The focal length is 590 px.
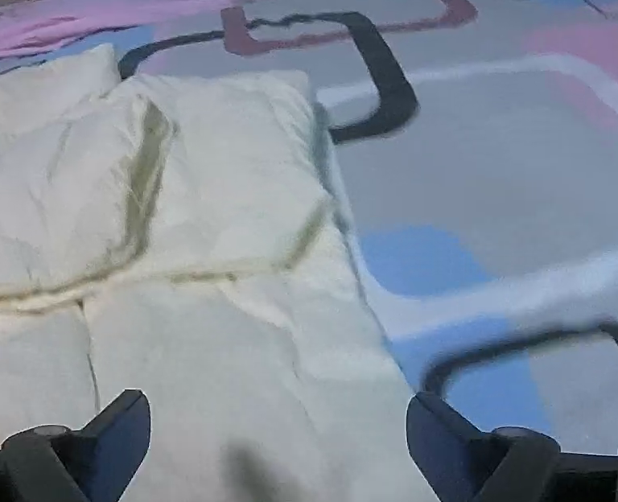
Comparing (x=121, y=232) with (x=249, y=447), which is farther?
(x=121, y=232)

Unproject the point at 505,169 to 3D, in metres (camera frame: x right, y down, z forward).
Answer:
(0.118, -0.049, 0.344)

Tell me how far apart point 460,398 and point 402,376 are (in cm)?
2.6

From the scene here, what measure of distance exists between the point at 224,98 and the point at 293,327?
17.3 centimetres

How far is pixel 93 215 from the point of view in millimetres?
282

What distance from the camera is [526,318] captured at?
0.853 feet

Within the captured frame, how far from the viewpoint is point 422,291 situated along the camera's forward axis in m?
0.280

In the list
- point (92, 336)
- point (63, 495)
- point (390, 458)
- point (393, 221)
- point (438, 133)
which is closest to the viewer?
point (63, 495)

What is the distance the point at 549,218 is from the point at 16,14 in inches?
33.25

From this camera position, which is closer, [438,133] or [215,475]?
[215,475]

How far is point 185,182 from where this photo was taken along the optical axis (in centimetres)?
31.9

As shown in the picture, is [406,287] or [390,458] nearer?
[390,458]

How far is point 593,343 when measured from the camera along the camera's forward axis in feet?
0.804

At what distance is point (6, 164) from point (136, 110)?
0.275 feet

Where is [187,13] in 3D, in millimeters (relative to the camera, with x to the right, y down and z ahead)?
(-161, -322, 754)

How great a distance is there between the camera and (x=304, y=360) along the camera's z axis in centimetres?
23.5

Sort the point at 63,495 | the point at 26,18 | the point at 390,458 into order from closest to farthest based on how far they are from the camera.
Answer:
the point at 63,495, the point at 390,458, the point at 26,18

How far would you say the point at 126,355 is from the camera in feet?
0.784

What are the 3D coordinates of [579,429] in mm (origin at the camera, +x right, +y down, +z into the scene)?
(109, 71, 215)

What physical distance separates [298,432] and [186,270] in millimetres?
104

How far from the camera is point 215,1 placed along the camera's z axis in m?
0.762

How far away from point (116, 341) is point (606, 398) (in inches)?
8.24

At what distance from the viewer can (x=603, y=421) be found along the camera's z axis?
0.216 meters
